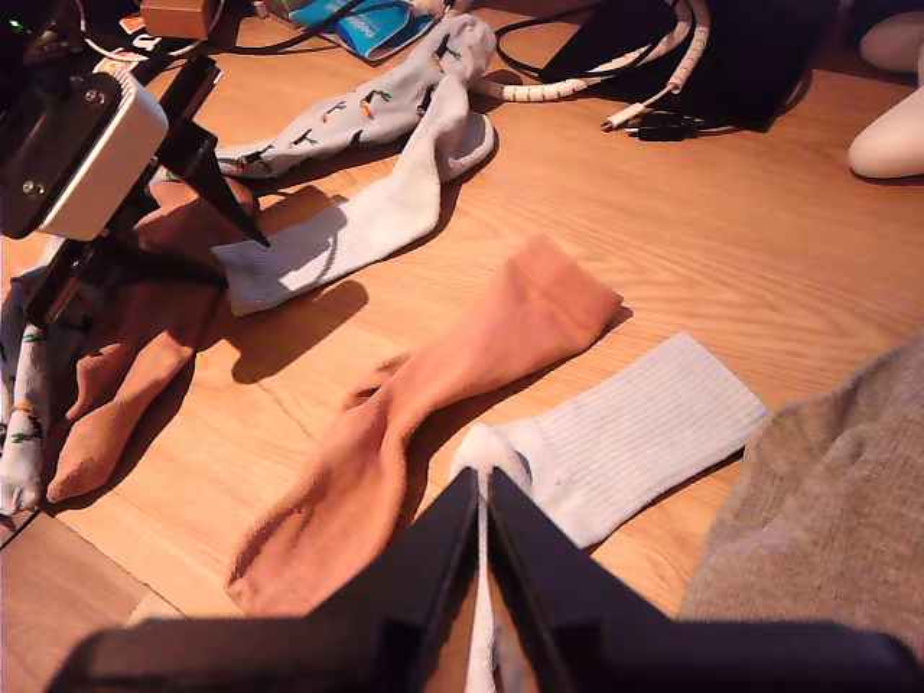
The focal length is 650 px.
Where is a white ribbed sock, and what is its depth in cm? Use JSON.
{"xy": [357, 231], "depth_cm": 44.2}
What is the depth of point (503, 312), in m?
0.355
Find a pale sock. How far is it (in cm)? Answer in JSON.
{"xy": [386, 107], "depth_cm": 48.0}
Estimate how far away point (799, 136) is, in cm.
44.3
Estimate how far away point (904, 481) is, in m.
0.253
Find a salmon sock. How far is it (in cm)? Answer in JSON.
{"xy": [543, 311], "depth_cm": 36.1}
